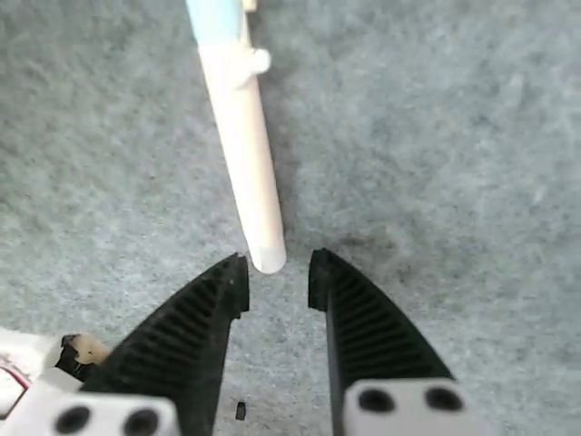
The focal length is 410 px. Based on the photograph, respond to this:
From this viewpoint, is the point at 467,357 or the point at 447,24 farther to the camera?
the point at 467,357

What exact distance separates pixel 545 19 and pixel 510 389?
0.133 metres

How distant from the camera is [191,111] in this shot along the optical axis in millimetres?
116

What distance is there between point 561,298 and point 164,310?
4.60 inches

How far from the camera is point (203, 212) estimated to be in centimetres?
13.8

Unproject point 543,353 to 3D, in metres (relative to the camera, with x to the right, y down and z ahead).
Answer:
(0.085, 0.047, 0.143)

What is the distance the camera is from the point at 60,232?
0.158m

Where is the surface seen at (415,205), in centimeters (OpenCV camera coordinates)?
(3.4, -0.4, 11.9)

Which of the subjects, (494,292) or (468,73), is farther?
(494,292)

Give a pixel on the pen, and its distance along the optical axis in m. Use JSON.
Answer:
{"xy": [237, 145], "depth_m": 0.108}

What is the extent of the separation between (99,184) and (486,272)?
0.423 feet

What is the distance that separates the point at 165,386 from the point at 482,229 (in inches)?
3.64

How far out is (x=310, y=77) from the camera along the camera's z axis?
104 mm

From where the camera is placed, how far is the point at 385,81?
0.100 m

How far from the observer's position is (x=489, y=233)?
11.8cm

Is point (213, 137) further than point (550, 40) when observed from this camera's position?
Yes

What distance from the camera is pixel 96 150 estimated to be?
0.430 feet

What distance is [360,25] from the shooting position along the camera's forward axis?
95 millimetres
